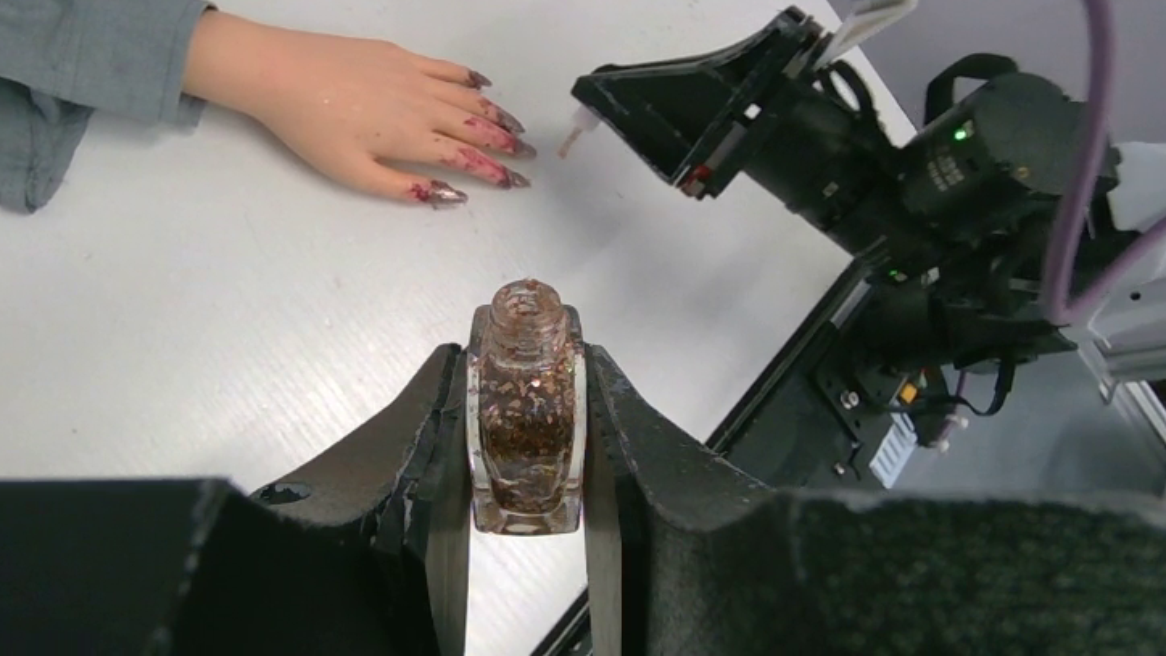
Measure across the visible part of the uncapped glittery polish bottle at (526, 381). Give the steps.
Real size: about 4.8 cm
Edge pixels: (526, 279), (526, 535)
Size in the image = 535 - 279 = 256 px
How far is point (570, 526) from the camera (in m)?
0.130
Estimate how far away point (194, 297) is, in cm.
35.5
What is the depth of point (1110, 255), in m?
0.335
